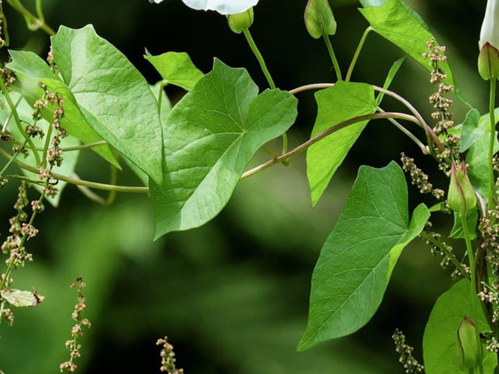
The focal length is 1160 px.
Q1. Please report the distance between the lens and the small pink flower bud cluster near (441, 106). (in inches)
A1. ~13.6 inches.

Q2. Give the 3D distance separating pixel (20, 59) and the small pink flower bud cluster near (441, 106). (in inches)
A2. ~5.0 inches.

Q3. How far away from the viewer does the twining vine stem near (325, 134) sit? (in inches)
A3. ~14.2 inches.

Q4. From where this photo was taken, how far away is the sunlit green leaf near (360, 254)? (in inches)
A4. ~13.8 inches.

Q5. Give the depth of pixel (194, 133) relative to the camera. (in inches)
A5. ~14.1 inches.

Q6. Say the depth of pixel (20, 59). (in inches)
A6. ~13.6 inches.

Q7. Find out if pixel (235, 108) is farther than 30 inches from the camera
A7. No.

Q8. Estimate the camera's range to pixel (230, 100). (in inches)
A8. ~14.2 inches.

